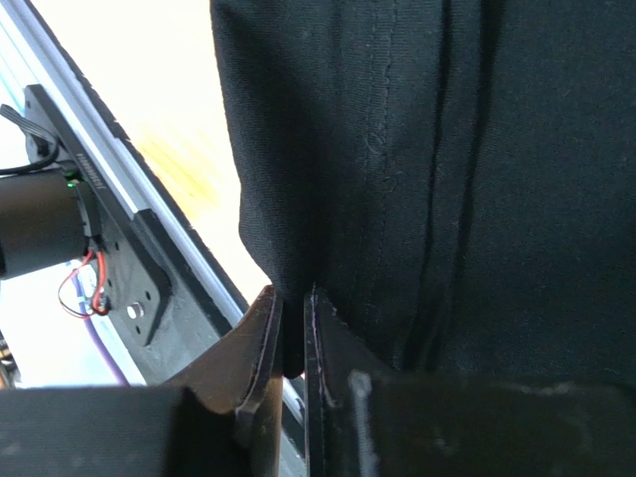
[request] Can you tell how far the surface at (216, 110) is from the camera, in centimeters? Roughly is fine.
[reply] Depth: 21 cm.
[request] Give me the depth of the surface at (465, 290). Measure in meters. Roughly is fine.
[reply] 0.14 m, roughly.
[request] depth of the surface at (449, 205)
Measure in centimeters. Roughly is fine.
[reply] The depth is 13 cm.
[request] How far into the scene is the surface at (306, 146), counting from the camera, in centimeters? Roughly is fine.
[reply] I'd estimate 14 cm.
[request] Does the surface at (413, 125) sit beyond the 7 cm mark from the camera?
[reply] Yes.
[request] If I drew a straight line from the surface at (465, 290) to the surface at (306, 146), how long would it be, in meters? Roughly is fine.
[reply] Close to 0.06 m.
